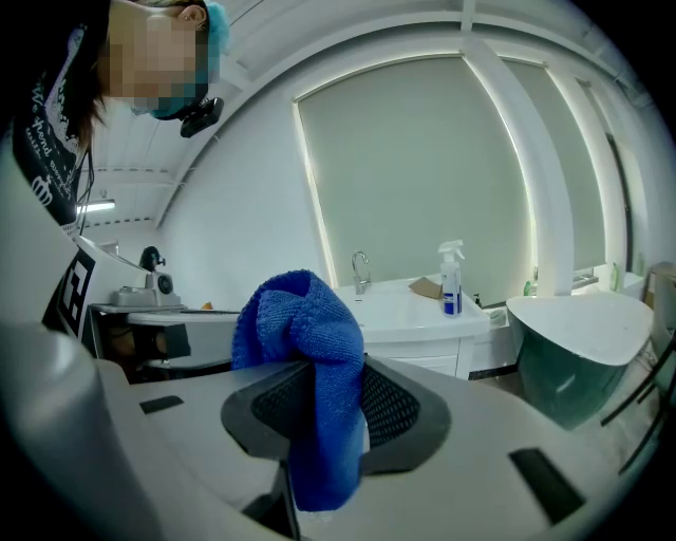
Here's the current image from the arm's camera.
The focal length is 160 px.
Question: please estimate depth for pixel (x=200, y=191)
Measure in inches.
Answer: 61.0in or so.

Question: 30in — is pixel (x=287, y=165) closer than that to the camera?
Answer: No.

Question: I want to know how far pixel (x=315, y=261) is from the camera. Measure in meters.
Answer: 1.150m from the camera.

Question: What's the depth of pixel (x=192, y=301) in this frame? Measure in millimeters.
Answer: It's 2133mm away.

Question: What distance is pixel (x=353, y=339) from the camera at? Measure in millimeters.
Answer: Roughly 89mm.

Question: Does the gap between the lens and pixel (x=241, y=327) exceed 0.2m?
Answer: No.

